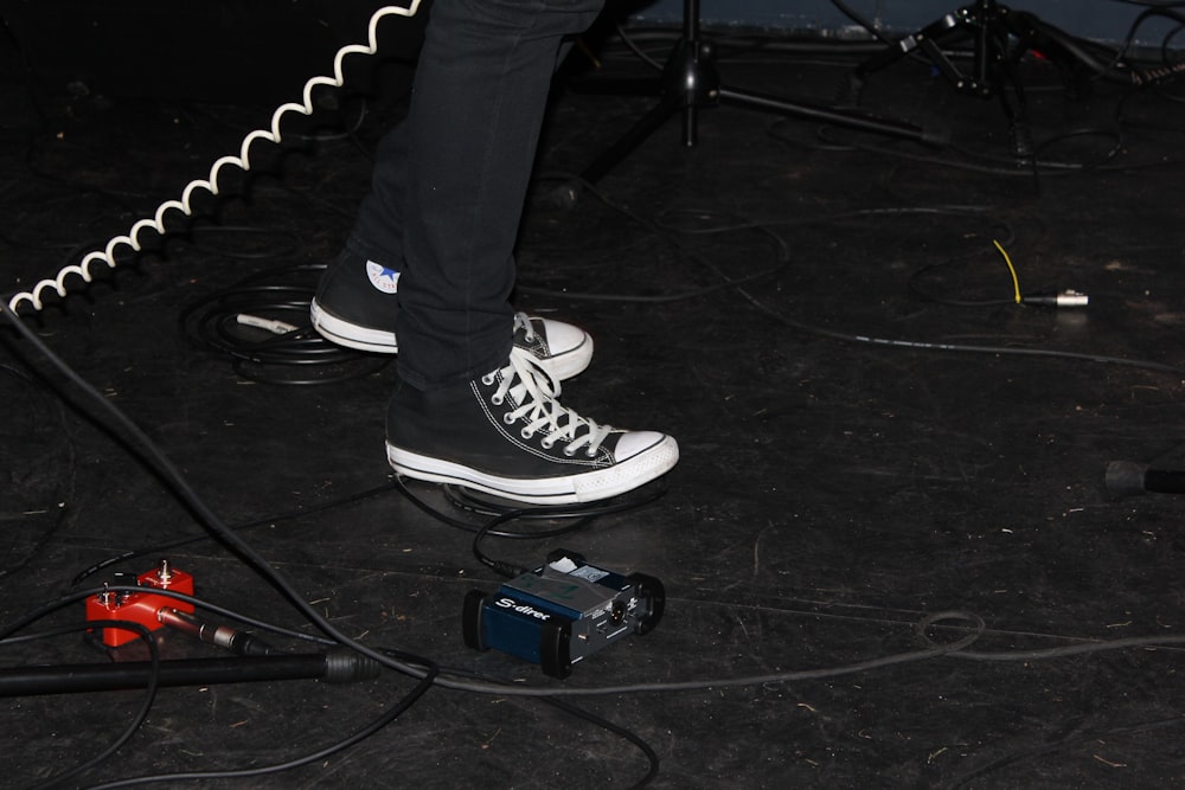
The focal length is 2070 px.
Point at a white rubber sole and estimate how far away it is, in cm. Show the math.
Pixel: (545, 486)
Endpoints: (396, 471), (678, 460)
Size in the image = sqrt((678 - 396)^2 + (471 - 460)^2) = 282 px
Actual size ≈ 26.4 cm
Distance = focal length * actual size / size in the image = 2070 * 26.4 / 282 = 193.8 cm
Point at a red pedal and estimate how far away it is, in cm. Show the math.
Pixel: (140, 603)
Endpoints: (88, 621), (192, 577)
Size in the image = sqrt((192 - 88)^2 + (621 - 577)^2) = 113 px
Actual size ≈ 9.5 cm
Distance = focal length * actual size / size in the image = 2070 * 9.5 / 113 = 174.0 cm
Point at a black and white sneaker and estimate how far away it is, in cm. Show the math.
Pixel: (519, 440)
Endpoints: (386, 418), (673, 466)
Size in the image = sqrt((673 - 386)^2 + (466 - 418)^2) = 291 px
Actual size ≈ 27.2 cm
Distance = focal length * actual size / size in the image = 2070 * 27.2 / 291 = 193.5 cm
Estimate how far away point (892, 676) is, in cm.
169.5
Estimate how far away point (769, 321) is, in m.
2.322
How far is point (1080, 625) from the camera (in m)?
1.754
